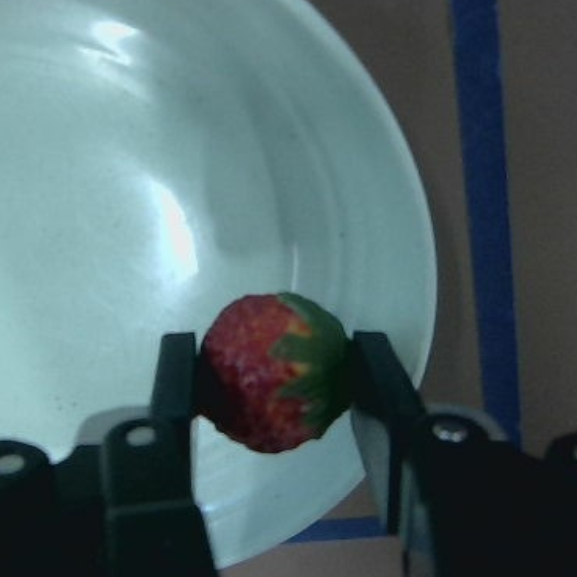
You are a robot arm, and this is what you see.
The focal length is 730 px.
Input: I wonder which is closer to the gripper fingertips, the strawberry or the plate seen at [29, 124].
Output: strawberry
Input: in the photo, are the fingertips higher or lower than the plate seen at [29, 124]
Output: lower
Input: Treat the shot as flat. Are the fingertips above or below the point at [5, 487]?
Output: above
